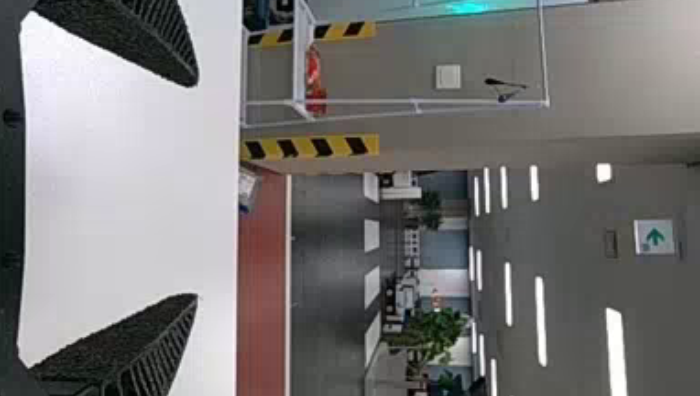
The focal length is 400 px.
(1) Is point (242, 116) nearer than 1.1 m to the camera or not?
Solution: No.
(2) Between point (297, 358) and point (394, 184), what's closest to the camera?
Solution: Point (297, 358).
(3) Depth-wise, which is further back, point (308, 248) or point (404, 235)?
Solution: Point (404, 235).
(4) Depth to point (369, 77), please. Measure in metres.
Solution: 2.07 m.
(5) Range to point (396, 88) (metres)?
Solution: 2.04 m.
(6) How far from point (396, 88) is point (394, 184) (metres)?
Solution: 7.10 m.
(7) Please give distance of point (297, 358) from point (404, 235). Measure in metres.
Solution: 8.92 m.
